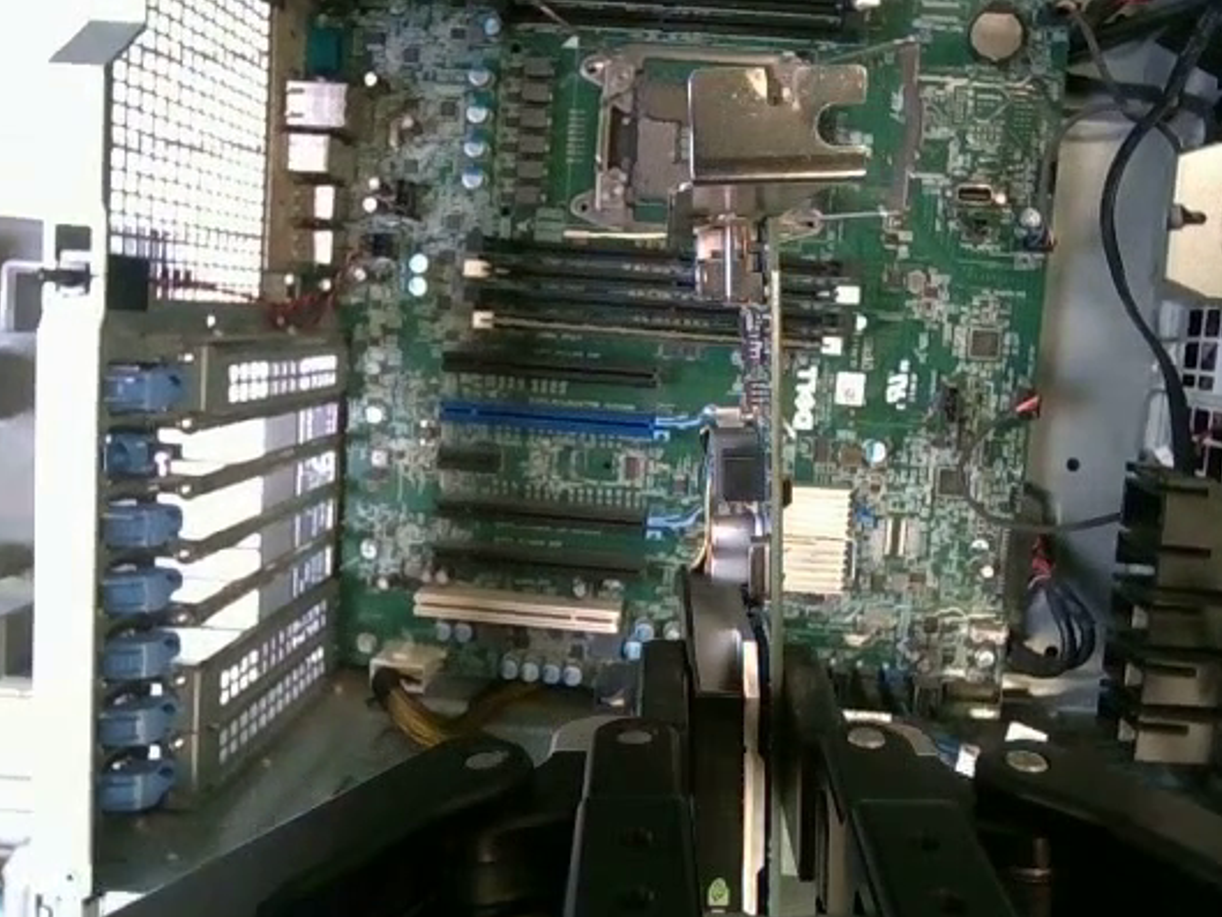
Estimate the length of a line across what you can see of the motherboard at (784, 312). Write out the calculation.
Actual span: about 28.8 cm
Edge pixels: (339, 286), (1038, 327)
Span in the image = sqrt((1038 - 339)^2 + (327 - 286)^2) = 700 px
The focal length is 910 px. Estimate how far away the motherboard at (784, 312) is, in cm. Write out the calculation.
Depth = focal length * actual span / span in the image = 910 * 28.8 / 700 = 37.4 cm
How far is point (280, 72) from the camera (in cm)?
34.4
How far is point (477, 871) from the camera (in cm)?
9.4
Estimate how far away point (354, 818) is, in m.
0.088
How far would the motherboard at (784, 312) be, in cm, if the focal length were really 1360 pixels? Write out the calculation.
Depth = focal length * actual span / span in the image = 1360 * 28.8 / 700 = 56.0 cm
